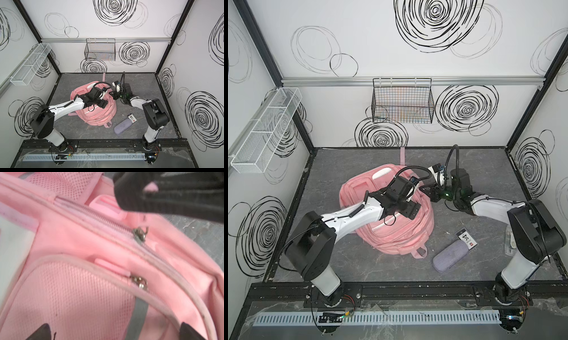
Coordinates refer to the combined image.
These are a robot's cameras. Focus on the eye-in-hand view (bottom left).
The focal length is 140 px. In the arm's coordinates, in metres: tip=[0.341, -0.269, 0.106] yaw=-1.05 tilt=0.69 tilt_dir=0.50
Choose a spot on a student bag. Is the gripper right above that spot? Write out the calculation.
Student bag: at (68, 242)
Going straight down, the gripper lands at: (114, 327)
Offset right in the picture ≈ -0.041 m
Offset up in the picture ≈ 0.061 m
Picture right, in the arm's axes = (cos(yaw), sin(yaw)) = (cos(-1.05), sin(-1.05)) = (0.498, -0.867)
Picture up, in the arm's axes = (-sin(yaw), cos(yaw)) = (0.867, 0.498)
Move = offset right × picture right + offset up × picture up = -0.041 × (0.498, -0.867) + 0.061 × (0.867, 0.498) = (0.032, 0.066) m
Goal = tip + move = (0.341, -0.269) + (0.032, 0.066) = (0.373, -0.203) m
Length of the move = √(0.032² + 0.066²) = 0.073 m
Lined up (within 0.02 m)? 0.073 ≥ 0.02, so no
